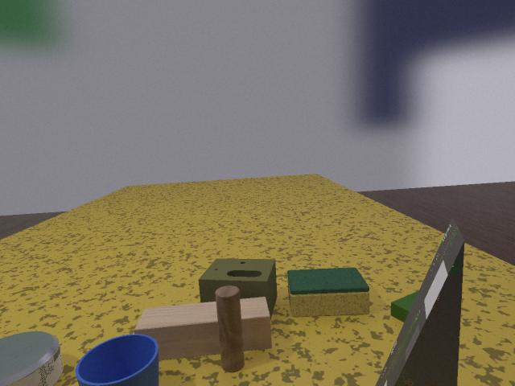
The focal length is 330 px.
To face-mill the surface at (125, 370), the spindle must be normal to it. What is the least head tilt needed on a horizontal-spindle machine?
5°

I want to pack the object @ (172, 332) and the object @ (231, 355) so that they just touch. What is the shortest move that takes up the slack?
0.7 cm

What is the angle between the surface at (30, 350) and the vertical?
90°

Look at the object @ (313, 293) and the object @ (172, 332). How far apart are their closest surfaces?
3.4 cm

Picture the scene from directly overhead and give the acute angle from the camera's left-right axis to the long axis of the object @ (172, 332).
5°

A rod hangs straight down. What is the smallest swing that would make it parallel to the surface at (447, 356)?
0°

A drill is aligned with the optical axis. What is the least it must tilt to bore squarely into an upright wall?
10°

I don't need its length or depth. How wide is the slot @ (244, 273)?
1.9 cm

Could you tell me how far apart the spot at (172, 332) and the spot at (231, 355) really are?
6.6 cm

